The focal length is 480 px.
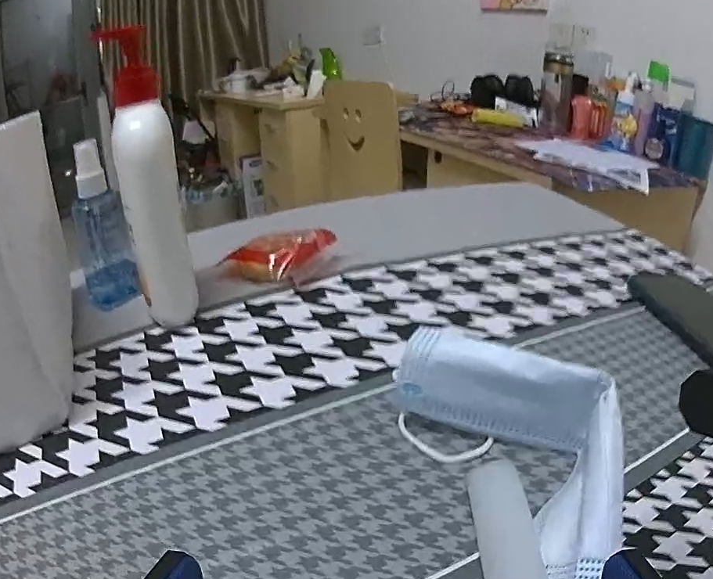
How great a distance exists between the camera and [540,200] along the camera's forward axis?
542 millimetres

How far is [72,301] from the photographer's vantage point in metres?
0.356

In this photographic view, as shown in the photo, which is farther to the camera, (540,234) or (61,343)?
(540,234)

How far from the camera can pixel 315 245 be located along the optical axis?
35.2cm

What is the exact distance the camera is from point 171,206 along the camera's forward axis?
27.4cm

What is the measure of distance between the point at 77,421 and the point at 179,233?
12.5 centimetres

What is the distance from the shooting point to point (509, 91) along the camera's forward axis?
1205 mm

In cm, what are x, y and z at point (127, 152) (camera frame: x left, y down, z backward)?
(13.0, -8.5, -25.0)

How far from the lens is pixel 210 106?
9.609ft

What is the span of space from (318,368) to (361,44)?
2289 millimetres

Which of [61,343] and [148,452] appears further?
[61,343]

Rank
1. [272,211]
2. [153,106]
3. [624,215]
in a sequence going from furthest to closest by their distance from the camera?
[272,211] → [624,215] → [153,106]

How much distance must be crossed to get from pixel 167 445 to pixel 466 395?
14.1 centimetres

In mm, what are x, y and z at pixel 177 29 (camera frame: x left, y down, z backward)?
(1309, -1987, -3010)

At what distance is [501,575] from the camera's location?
134mm

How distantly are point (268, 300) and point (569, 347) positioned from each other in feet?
0.651

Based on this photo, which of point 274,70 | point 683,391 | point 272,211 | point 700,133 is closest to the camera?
point 683,391

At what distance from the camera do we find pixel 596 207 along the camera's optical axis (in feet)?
2.323

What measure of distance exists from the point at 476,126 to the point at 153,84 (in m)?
0.909

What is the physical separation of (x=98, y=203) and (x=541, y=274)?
33.5 centimetres

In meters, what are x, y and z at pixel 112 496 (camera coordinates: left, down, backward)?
(0.113, 0.085, -0.183)

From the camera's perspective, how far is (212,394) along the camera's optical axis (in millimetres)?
242

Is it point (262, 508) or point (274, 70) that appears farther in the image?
point (274, 70)
